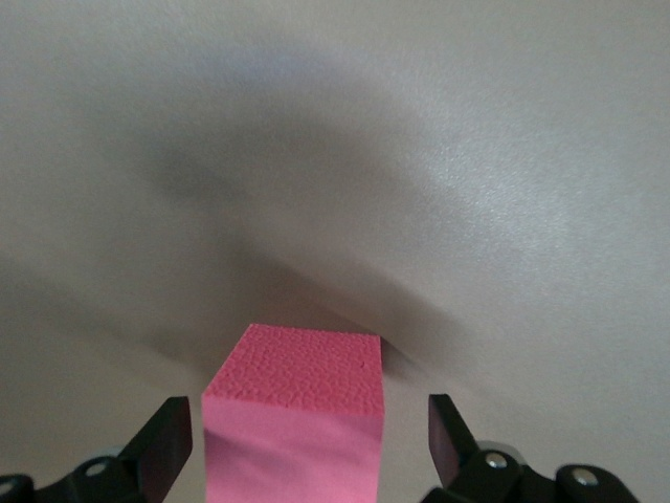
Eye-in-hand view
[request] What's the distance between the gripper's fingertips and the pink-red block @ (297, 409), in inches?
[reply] around 1.7 inches
